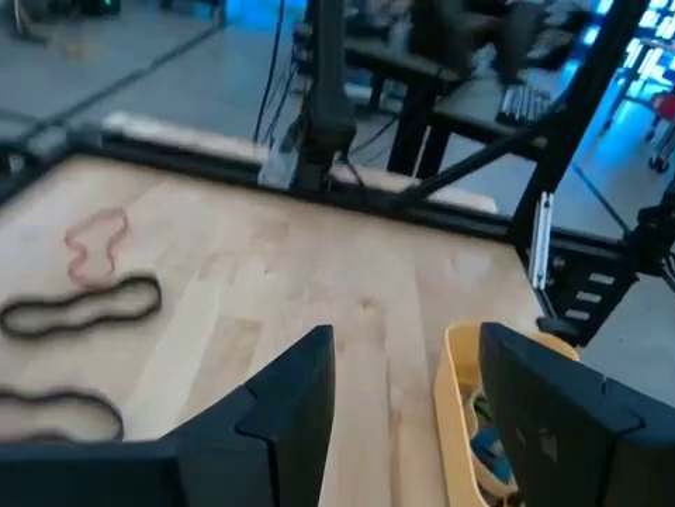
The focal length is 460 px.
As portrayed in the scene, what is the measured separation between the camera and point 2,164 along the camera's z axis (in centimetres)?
64.0

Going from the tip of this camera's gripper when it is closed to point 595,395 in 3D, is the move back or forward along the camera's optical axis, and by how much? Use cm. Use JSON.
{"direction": "back", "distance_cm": 4.3}

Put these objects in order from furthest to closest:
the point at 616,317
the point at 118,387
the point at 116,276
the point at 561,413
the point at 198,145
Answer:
1. the point at 616,317
2. the point at 198,145
3. the point at 116,276
4. the point at 118,387
5. the point at 561,413

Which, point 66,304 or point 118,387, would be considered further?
point 66,304

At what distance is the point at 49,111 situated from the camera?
2.675 m

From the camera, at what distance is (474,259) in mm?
703

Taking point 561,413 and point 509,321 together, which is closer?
point 561,413

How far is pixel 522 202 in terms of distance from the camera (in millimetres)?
727

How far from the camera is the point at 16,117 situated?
2562mm

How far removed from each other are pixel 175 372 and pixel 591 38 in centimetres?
63.9

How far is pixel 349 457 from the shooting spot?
395 mm

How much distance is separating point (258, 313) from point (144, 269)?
0.476 ft

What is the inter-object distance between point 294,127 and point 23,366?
18.66 inches

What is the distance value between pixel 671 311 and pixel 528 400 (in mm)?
2739

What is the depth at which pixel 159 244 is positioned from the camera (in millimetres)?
580

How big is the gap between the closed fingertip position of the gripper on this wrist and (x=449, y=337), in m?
0.349

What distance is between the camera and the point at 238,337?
482 mm

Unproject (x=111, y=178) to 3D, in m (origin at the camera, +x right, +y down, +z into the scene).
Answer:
(-0.328, -0.110, 0.681)

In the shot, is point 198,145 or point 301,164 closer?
point 301,164

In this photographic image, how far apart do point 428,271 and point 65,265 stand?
0.453 metres

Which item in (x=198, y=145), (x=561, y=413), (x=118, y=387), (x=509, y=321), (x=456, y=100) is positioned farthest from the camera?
(x=456, y=100)

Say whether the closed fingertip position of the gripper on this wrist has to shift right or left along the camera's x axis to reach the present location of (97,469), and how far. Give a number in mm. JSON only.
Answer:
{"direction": "left", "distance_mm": 35}

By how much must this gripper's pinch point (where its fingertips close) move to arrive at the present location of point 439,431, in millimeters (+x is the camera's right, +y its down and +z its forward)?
(81, 149, 316)

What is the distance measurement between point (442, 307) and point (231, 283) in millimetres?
268

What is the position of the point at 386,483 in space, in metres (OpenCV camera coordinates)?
(0.041, 0.195, 0.380)

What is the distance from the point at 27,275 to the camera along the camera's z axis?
495 millimetres

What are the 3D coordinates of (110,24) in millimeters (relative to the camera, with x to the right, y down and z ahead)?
(-2098, -2116, 4322)
